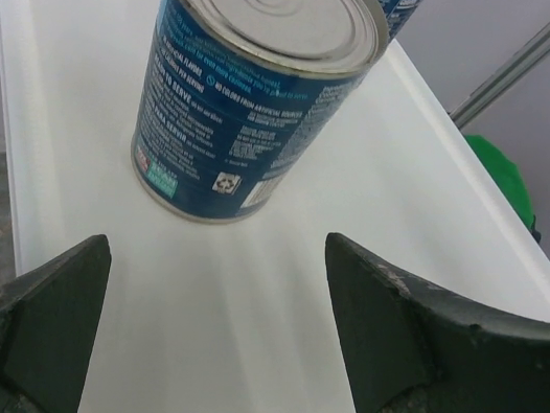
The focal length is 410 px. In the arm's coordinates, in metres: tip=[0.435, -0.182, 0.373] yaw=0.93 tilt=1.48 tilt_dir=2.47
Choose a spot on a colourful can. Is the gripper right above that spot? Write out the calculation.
Colourful can: pixel (270, 29)
Going straight down, the gripper lands at: (190, 287)
Gap right in the picture ≈ 0.007 m
Gap up in the picture ≈ 0.054 m
Picture right, in the arm's axes = (cos(yaw), sin(yaw)) = (cos(0.93), sin(0.93)) = (0.598, 0.802)
Picture up, in the arm's axes = (-sin(yaw), cos(yaw)) = (-0.802, 0.598)
Move = gap right × picture right + gap up × picture up = 0.007 × (0.598, 0.802) + 0.054 × (-0.802, 0.598) = (-0.039, 0.038) m
New position = tip + move = (0.435, -0.182) + (-0.039, 0.038) = (0.396, -0.144) m
Length of the move = √((-0.039)² + 0.038²) = 0.054 m
Lined up (within 0.02 m)? 0.054 ≥ 0.02, so no
